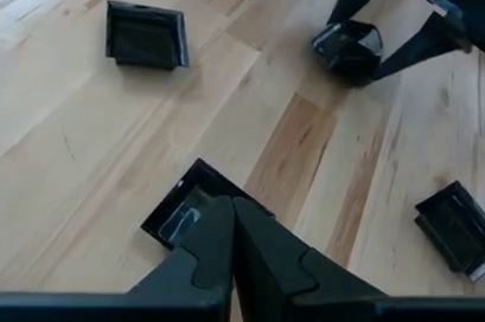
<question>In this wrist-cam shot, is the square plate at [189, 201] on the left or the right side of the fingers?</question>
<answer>Left!</answer>
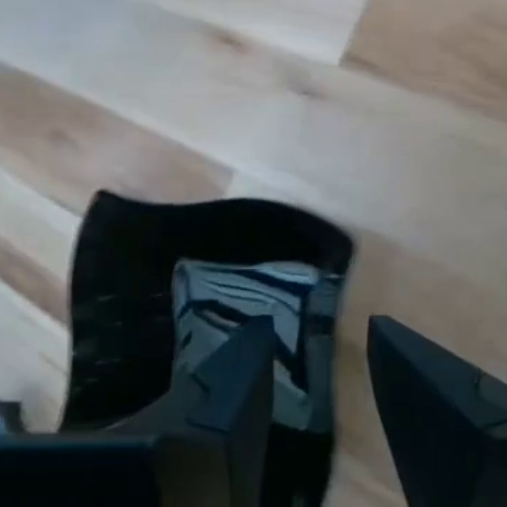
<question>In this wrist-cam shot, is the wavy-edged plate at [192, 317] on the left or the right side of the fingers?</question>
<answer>Left!</answer>
